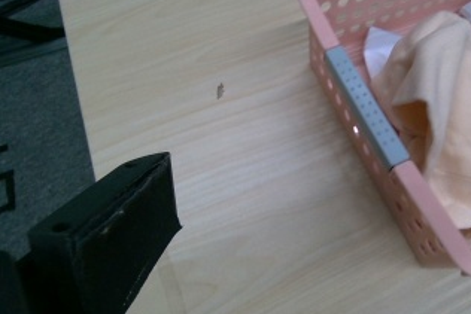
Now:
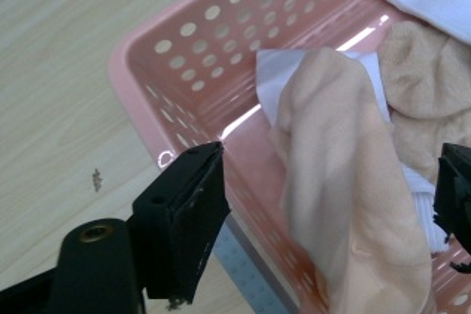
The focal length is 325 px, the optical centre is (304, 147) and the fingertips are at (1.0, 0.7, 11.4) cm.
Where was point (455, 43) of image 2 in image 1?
out of view
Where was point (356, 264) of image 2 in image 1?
[432, 180]
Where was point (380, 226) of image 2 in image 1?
[462, 143]
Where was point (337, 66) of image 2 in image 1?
[452, 19]
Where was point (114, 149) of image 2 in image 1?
[239, 73]
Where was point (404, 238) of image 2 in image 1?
out of view
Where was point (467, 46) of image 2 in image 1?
out of view
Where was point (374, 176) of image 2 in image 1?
[464, 102]
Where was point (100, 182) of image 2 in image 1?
[222, 92]
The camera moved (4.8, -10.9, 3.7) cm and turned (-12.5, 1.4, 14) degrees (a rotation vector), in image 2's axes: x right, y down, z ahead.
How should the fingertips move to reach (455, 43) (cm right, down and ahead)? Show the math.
In image 1: out of view, so can't triangulate
Depth by eye ~ 20.8 cm
Right of the camera = (x - centre x) * depth / focal length = (455 - 304) * 20.8 / 325 = 9.7 cm
Down from the camera = (y - centre y) * depth / focal length = (43 - 147) * 20.8 / 325 = -6.7 cm
Offset = (right, down, depth) - fingertips = (9.7, -6.7, 20.8) - (1.0, 0.7, 11.4) = (8.7, -7.4, 9.4) cm
Would closing now pinch that exact spot? no
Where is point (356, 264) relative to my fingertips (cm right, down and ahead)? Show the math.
In image 1: (432, 180)
Lens distortion: small
Corrected for the turn = (432, 180) rotated by (12.5, -1.4, -14) degrees = (420, 78)
Shift in y = 78 - 264 = -186 px
Pixels from centre = 78 - 147 = -69 px
Depth = (focal length * move down - pixels from centre * move ahead) / shift = (325 * (-10.9) - (-69) * 3.7) / (-186) = (-3542.5 - (-255.3)) / (-186) = -3287.2 / (-186) = 17.7 cm
Right of the camera = (x - centre x) * depth / focal length = (356 - 304) * 17.7 / 325 = 2.8 cm
Down from the camera = (y - centre y) * depth / focal length = (264 - 147) * 17.7 / 325 = 6.4 cm
Offset = (right, down, depth) - fingertips = (2.8, 6.4, 17.7) - (1.0, 0.7, 11.4) = (1.8, 5.7, 6.3) cm
Would closing now pinch that exact spot? no
